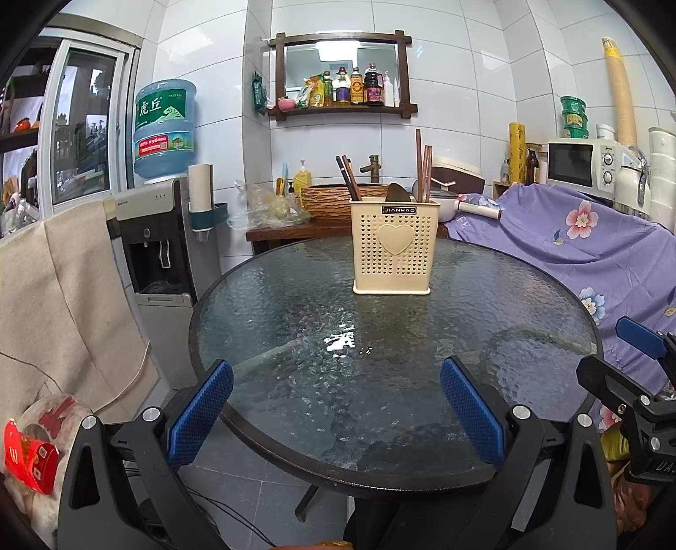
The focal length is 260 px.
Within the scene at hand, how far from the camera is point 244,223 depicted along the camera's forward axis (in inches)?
38.33

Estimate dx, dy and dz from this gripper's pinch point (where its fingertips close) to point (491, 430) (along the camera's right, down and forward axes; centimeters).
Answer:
(5.0, 1.3, -6.7)

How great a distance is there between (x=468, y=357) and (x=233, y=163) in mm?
1025

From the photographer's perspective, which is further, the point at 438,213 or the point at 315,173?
the point at 315,173

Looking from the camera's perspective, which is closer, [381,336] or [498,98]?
[381,336]

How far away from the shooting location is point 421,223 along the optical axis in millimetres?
375

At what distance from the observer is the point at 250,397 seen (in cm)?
23.7

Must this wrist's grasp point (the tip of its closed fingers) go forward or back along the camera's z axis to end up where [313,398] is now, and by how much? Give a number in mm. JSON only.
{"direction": "forward", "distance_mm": 109}

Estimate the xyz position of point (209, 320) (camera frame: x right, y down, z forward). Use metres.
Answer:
(-0.203, 0.057, 0.373)

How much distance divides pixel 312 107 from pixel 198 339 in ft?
3.95

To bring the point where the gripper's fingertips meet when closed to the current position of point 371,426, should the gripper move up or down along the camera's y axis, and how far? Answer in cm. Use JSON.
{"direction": "down", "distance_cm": 9.1}

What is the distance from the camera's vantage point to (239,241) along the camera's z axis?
1038 mm

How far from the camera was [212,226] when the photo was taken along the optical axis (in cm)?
82.3

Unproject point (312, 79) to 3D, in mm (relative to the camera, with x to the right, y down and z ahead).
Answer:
(-129, -1043, 1009)

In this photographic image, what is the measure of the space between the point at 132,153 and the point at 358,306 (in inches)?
42.95

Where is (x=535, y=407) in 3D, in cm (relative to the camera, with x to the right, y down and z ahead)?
(20.5, 12.7, 18.8)

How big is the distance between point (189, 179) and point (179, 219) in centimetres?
14.3

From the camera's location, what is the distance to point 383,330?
346mm

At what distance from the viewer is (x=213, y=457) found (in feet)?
2.48

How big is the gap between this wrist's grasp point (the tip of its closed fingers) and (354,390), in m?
0.14

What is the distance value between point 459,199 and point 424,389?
0.96 m

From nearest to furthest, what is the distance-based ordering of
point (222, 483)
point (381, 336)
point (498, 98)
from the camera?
1. point (381, 336)
2. point (222, 483)
3. point (498, 98)

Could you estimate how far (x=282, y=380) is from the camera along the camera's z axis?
26.3 centimetres

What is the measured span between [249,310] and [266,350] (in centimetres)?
11.6

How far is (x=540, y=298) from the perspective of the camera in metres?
0.39

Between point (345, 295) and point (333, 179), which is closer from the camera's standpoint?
point (345, 295)

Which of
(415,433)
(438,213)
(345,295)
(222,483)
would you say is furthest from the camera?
(222,483)
